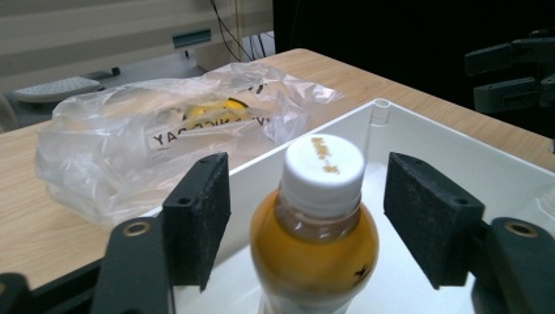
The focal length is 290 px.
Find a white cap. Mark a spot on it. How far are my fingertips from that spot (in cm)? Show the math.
Where the fingertips would meet: pixel (302, 176), depth ≈ 11.4 cm
White cap: pixel (321, 186), depth ≈ 8.0 cm
Forward = object depth - fingertip depth = 8.0 - 11.4 = -3.4 cm
Right of the fingertips ≈ 0.3 cm
Down from the fingertips ≈ 0.1 cm
Distance = √(forward² + right² + down²) = √((-3.4)² + 0.3² + 0.1²) = 3.4 cm
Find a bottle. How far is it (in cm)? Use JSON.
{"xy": [314, 241], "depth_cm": 8.8}
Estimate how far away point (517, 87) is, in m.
0.234
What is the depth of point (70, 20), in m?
1.137
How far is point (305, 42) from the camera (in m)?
1.525
